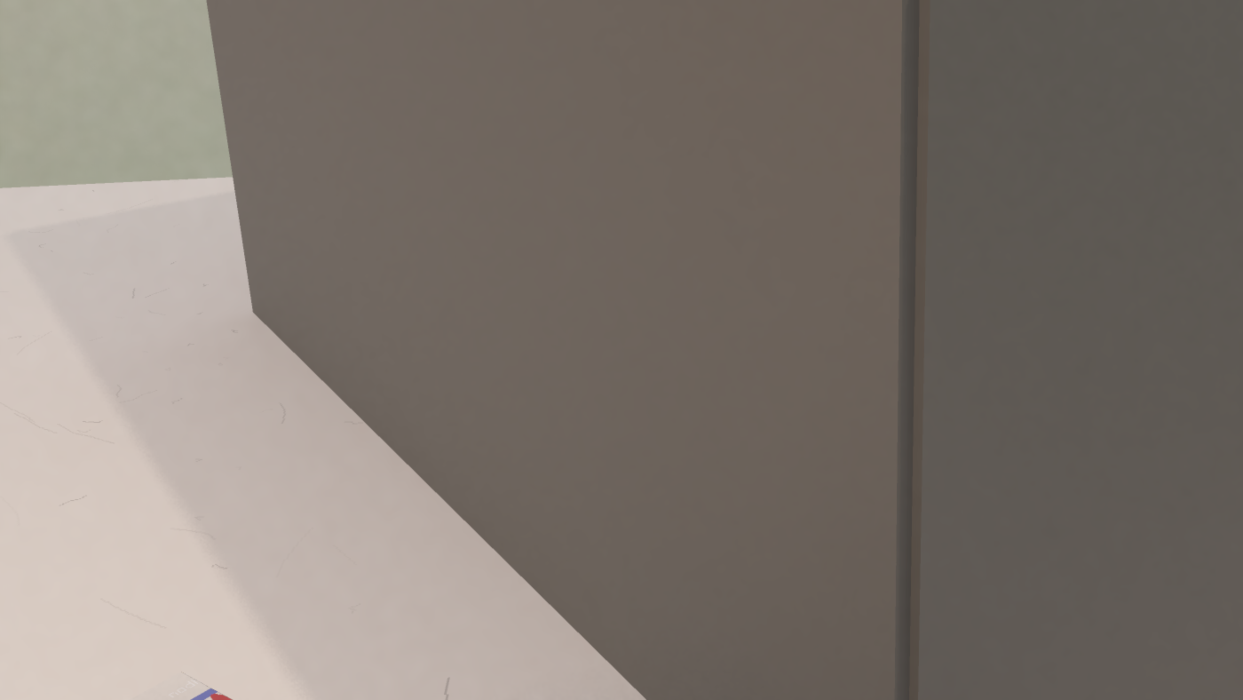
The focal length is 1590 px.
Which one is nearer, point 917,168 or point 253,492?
point 917,168

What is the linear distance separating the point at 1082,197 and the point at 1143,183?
0.048 ft

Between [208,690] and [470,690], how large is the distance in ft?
0.34

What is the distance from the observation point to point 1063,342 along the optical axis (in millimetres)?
292

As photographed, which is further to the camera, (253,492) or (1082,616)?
(253,492)

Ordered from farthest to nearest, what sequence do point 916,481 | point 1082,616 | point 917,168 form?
point 1082,616 → point 916,481 → point 917,168

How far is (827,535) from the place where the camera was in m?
0.31

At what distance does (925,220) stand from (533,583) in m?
0.23

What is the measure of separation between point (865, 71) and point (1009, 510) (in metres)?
0.09

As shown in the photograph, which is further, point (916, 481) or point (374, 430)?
point (374, 430)

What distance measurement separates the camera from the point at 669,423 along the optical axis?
362 mm

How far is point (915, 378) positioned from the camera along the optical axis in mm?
280

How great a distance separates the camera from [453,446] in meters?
0.50

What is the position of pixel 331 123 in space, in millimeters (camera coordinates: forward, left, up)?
(537, 98, 77)

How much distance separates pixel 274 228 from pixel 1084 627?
0.41 meters

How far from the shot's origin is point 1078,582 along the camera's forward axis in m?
0.31

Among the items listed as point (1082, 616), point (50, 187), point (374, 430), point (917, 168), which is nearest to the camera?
point (917, 168)

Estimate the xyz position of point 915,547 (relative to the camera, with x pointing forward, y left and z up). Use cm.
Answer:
(29.2, -5.4, -3.6)

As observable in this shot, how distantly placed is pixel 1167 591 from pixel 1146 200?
88 mm

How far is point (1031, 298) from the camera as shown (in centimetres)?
28.4

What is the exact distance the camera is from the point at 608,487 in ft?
1.31

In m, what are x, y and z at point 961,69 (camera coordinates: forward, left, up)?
(0.261, -0.056, 0.046)

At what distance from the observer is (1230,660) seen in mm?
347
